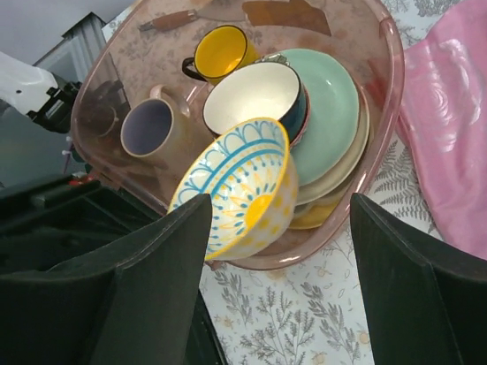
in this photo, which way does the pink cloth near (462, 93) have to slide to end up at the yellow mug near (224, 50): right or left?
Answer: left
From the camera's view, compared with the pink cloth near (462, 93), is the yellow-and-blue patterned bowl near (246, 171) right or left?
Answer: left
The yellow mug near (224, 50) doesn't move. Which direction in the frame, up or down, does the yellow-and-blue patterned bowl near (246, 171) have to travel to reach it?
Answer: up
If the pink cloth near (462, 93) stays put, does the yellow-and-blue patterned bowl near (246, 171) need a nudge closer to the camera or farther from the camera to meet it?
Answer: farther
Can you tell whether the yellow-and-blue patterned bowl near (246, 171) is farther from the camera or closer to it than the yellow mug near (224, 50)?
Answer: closer
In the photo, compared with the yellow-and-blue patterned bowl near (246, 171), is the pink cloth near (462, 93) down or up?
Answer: up
